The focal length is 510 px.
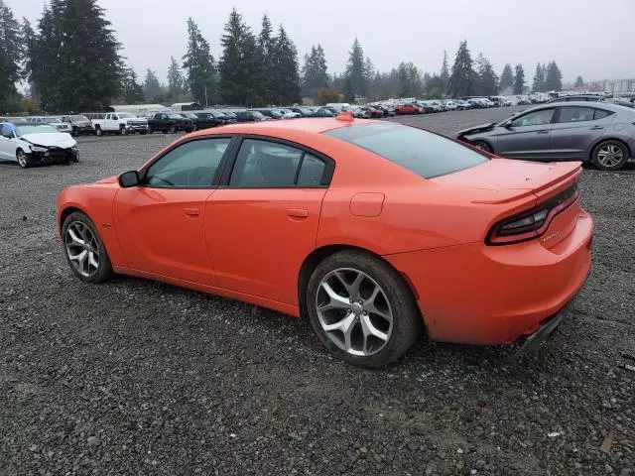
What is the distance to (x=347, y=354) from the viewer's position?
320cm

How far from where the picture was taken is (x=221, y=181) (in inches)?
147

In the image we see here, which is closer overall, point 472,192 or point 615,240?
point 472,192

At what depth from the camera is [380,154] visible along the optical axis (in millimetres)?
3244

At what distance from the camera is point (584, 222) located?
3.35 metres

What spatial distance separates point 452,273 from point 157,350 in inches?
82.9

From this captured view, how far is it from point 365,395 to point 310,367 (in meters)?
0.47

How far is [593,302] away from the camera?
393 centimetres

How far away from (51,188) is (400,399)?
11.4 meters

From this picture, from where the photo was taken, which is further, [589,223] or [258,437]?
[589,223]

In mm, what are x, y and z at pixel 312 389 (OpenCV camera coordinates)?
(-32, 890, 3010)

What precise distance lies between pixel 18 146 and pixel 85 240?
14844mm

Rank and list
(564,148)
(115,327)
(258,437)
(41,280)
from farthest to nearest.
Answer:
1. (564,148)
2. (41,280)
3. (115,327)
4. (258,437)

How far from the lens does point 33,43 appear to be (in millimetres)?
71062

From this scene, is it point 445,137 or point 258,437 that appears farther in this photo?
point 445,137

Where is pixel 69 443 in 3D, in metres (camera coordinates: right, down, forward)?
(-1.27, 1.05, 2.62)

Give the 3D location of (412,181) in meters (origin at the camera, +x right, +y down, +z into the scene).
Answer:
(0.55, -0.33, 3.00)

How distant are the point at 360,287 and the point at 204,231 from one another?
4.32ft

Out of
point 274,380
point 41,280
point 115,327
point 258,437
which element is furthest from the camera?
point 41,280

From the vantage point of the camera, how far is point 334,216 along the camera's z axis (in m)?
3.05

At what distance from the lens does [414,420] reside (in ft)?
8.77

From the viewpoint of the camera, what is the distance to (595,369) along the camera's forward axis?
9.91 feet

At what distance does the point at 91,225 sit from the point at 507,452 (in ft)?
12.8
